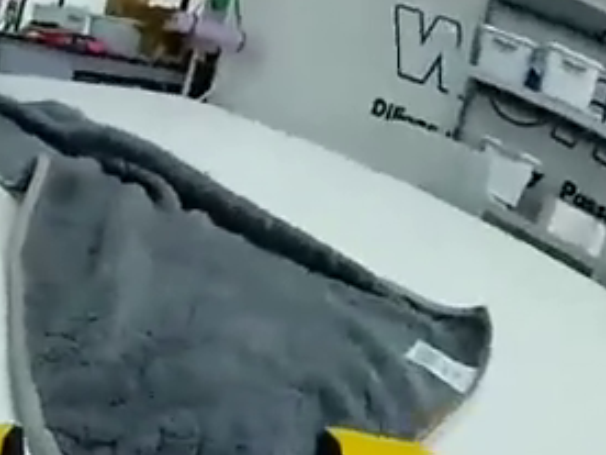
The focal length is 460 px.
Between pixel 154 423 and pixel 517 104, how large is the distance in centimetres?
277.5

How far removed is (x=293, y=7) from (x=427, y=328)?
2896mm

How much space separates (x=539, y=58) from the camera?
2.021 metres

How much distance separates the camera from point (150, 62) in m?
2.719

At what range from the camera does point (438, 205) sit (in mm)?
1054

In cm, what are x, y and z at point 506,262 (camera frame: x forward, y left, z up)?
(75.7, -36.3, -6.2)

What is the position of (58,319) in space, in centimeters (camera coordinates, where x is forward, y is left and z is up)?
(19.9, 11.7, -4.7)

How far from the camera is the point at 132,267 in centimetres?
25.8

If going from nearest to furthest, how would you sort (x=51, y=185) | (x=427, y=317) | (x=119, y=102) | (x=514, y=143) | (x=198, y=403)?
(x=198, y=403) → (x=51, y=185) → (x=427, y=317) → (x=119, y=102) → (x=514, y=143)

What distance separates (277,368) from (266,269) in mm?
119

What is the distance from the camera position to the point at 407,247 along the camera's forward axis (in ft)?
2.004

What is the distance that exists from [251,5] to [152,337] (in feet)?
10.156

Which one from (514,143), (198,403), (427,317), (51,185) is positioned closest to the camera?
(198,403)

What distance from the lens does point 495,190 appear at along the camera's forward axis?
219.3 centimetres

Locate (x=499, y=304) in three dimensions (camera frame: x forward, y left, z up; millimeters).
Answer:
(528, -247, -93)

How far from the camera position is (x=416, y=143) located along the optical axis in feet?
5.282

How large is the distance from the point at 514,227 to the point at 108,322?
2116mm

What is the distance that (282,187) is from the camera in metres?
0.668

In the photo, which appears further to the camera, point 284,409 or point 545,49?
point 545,49

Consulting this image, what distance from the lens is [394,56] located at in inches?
106.39

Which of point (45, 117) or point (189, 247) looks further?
point (45, 117)

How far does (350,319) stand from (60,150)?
34.9 centimetres
